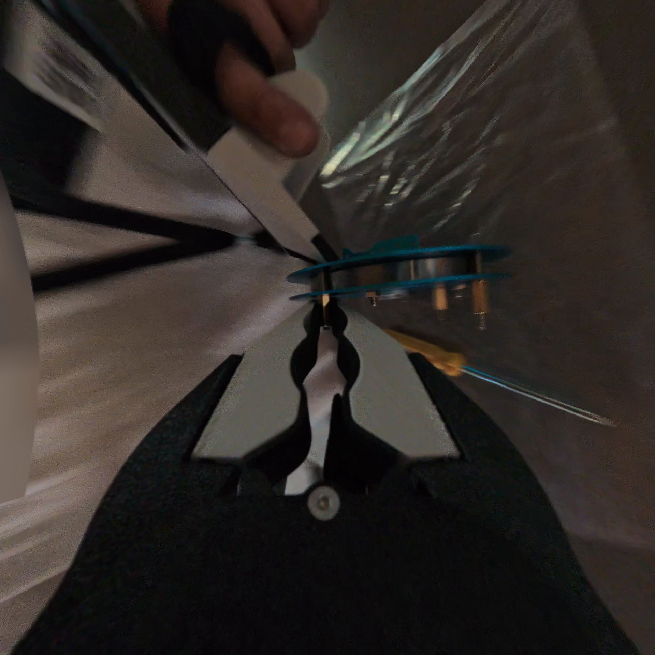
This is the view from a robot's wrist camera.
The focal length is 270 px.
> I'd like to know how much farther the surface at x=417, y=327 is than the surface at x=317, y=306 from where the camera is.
3.8 inches
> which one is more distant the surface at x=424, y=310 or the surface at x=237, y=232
the surface at x=237, y=232
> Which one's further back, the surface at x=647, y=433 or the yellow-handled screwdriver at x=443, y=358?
the yellow-handled screwdriver at x=443, y=358
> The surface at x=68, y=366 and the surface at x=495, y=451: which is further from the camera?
the surface at x=68, y=366
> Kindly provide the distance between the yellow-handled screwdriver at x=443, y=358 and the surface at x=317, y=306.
4.8 inches
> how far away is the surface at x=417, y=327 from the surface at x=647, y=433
5.2 inches
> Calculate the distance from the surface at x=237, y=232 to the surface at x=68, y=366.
7.1 inches
